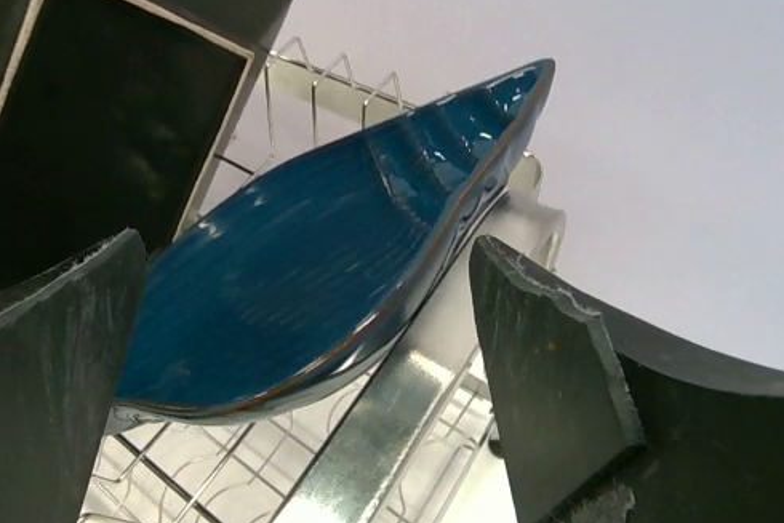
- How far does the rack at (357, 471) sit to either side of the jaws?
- Looks like 1.3 centimeters to the right.
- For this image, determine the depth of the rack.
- Roughly 15.6 centimeters.
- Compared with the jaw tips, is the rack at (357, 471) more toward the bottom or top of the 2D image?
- The rack at (357, 471) is closer to the bottom edge than the jaw tips.
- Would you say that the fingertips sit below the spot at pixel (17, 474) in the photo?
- No.
